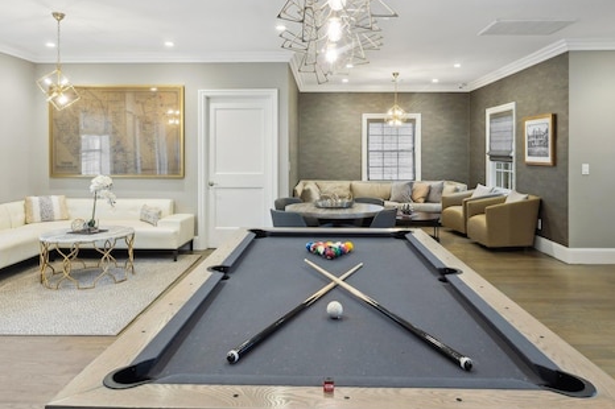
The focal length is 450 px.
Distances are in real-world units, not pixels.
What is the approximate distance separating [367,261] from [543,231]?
15.8 ft

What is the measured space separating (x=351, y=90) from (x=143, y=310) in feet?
21.0

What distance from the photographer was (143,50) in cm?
572

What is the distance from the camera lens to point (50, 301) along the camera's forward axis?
3.97 metres

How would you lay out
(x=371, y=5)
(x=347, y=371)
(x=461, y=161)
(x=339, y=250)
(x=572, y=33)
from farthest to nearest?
(x=461, y=161) → (x=572, y=33) → (x=371, y=5) → (x=339, y=250) → (x=347, y=371)

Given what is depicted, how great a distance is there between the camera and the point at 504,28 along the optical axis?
4.80 metres

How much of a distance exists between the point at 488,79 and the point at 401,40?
327 cm

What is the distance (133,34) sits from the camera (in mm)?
4954

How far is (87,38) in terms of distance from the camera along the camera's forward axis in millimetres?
5106

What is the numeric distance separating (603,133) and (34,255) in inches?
264

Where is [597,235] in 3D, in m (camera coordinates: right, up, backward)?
(3.45, -0.36, -5.63)

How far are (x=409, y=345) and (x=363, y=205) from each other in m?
3.84

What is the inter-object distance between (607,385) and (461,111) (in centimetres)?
862

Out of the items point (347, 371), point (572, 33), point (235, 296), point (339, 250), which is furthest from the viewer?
point (572, 33)

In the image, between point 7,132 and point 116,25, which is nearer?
point 116,25

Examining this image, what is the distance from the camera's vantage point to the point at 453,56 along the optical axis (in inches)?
244

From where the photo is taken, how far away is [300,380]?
1.08 metres

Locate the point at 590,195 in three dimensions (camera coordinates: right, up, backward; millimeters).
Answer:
(3354, 112, -5581)

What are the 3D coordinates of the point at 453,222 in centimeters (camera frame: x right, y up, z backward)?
(237, -28, -759)

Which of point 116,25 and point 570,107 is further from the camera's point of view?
point 570,107

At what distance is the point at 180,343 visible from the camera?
134 cm

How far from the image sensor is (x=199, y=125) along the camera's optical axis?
5961mm

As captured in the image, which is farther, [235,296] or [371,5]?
[371,5]
